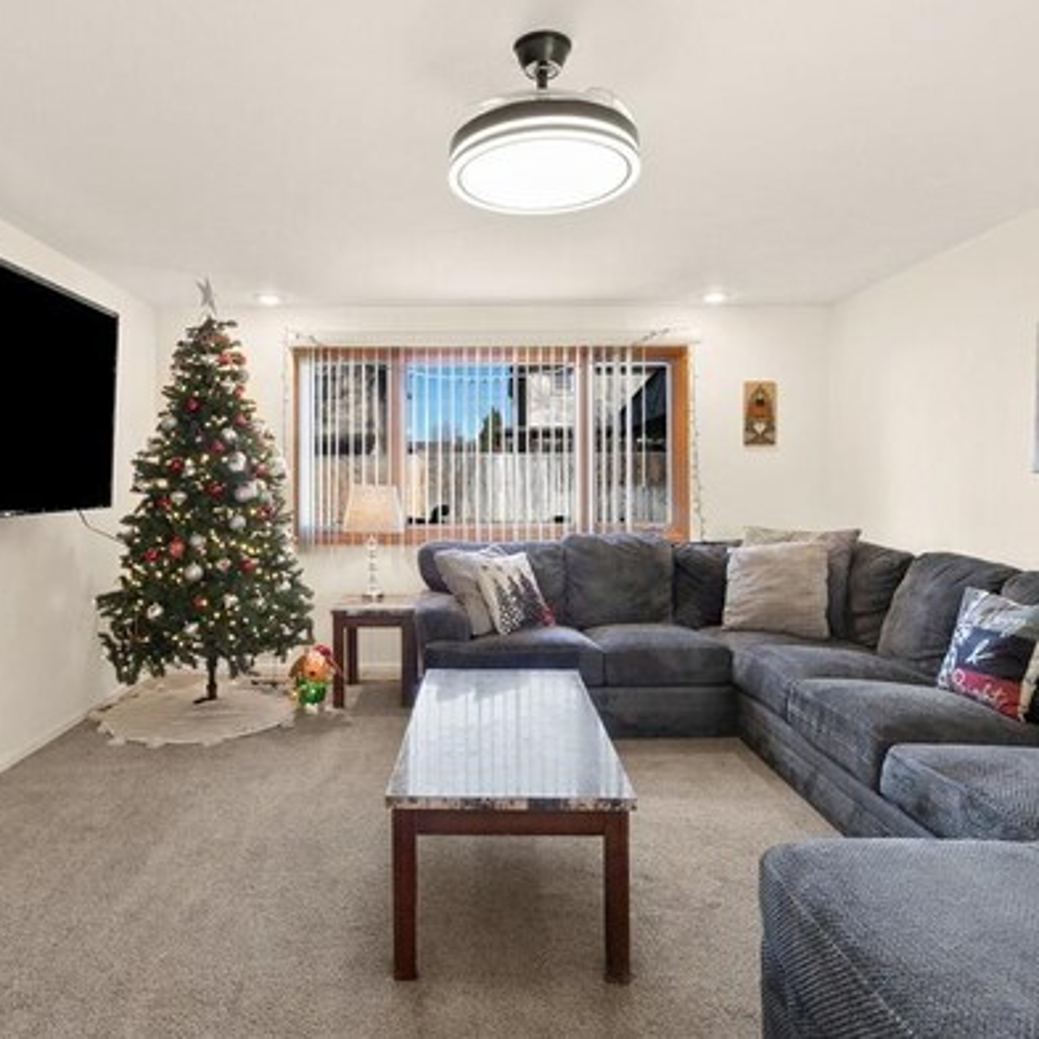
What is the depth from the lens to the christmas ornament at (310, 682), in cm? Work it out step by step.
Opposite edges: (314, 644), (314, 711)
Physical span parallel to the image plane: about 36.6 cm
Span in pixels = 711 - 644 = 67 px
Focal length: about 780 px
Depth = focal length * physical span / span in pixels = 780 * 36.6 / 67 = 426.1 cm
